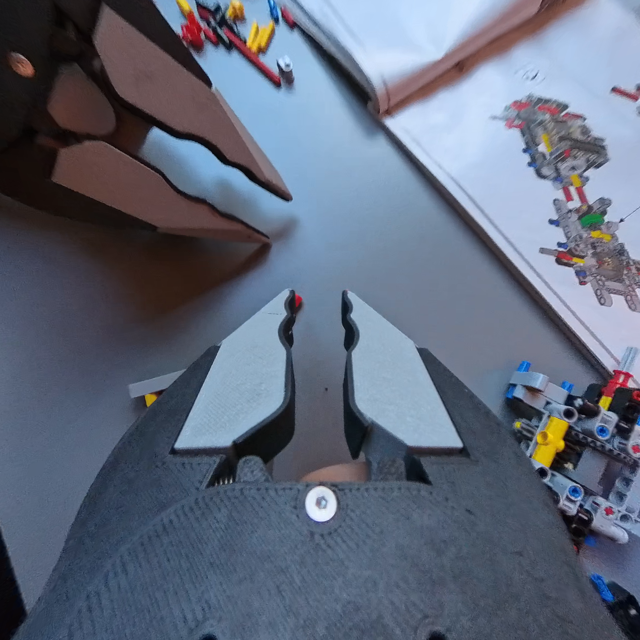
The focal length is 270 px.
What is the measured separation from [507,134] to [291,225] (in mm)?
158

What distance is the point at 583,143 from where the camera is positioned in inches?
7.00

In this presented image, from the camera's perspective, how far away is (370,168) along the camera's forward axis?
7.33 inches

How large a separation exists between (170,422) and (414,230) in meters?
0.171

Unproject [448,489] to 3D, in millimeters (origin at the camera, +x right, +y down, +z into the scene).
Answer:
(27, 35, 56)

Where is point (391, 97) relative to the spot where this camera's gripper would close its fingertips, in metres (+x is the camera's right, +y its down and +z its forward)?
(0.049, -0.136, 0.028)

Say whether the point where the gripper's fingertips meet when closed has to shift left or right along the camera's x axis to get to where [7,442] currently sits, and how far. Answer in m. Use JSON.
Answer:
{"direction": "left", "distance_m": 0.191}

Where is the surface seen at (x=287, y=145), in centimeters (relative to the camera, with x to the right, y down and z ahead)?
(-2.3, -12.4, 19.1)

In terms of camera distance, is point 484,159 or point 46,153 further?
point 484,159

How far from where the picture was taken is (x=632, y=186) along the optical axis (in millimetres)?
172

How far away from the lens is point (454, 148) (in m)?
0.181

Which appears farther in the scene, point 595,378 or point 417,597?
point 595,378

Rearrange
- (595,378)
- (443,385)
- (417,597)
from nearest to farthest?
1. (417,597)
2. (443,385)
3. (595,378)

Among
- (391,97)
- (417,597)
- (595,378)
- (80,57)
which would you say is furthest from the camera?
(391,97)

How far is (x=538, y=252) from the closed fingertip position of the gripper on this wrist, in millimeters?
141

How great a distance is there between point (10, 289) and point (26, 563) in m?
0.167

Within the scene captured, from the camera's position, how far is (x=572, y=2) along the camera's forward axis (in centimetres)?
19.6

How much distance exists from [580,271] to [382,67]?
0.597 ft

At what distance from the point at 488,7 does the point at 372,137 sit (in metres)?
0.103

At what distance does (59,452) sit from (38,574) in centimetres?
6.5

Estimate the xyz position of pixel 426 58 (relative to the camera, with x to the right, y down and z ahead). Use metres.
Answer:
(0.070, -0.172, 0.176)

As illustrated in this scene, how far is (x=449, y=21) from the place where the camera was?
7.00 inches

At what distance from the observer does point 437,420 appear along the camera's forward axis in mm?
70

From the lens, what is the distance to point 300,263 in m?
0.177

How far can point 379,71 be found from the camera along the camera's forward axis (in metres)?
0.177

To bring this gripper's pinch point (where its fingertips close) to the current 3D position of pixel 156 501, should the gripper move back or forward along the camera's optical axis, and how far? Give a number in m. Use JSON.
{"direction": "back", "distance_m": 0.100}

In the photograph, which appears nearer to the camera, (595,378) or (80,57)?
(80,57)
